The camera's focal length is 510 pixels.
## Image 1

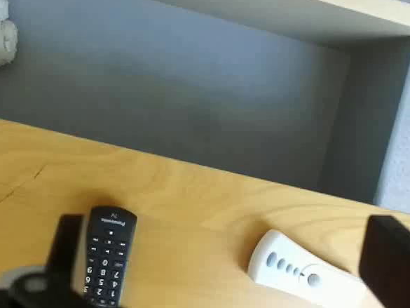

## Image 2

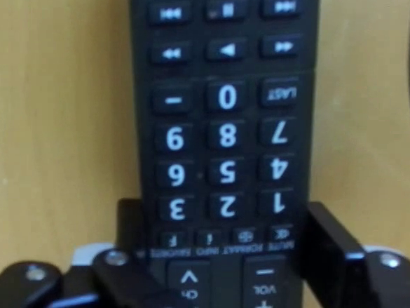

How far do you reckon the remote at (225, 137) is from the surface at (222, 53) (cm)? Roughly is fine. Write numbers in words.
two centimetres
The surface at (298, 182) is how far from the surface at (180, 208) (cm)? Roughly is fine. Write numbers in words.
three centimetres
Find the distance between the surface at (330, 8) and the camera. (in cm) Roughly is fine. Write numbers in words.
seventeen centimetres
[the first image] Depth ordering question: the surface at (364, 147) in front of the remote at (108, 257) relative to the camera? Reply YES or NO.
NO
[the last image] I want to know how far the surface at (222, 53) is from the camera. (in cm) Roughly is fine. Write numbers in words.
fourteen centimetres
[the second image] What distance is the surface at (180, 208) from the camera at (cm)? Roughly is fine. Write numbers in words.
fifteen centimetres
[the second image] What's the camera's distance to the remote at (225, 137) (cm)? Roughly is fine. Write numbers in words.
fifteen centimetres
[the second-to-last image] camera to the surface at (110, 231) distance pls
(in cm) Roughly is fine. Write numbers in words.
fifty-two centimetres
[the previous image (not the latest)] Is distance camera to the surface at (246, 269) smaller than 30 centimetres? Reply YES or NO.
NO
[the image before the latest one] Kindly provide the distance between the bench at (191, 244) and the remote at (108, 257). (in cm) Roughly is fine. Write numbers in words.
ten centimetres
